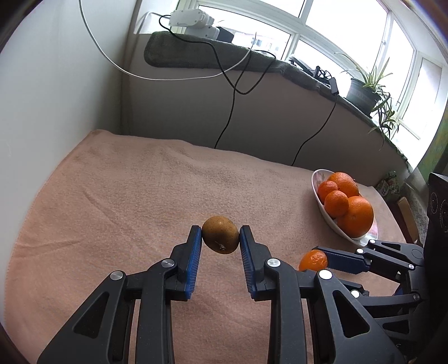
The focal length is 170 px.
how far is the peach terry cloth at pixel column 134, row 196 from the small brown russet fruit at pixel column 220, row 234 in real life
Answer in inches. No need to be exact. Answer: 5 in
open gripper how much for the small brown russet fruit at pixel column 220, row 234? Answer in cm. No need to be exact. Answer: 3 cm
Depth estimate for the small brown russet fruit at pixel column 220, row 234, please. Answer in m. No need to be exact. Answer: 0.11 m
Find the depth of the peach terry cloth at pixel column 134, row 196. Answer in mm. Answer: 181 mm
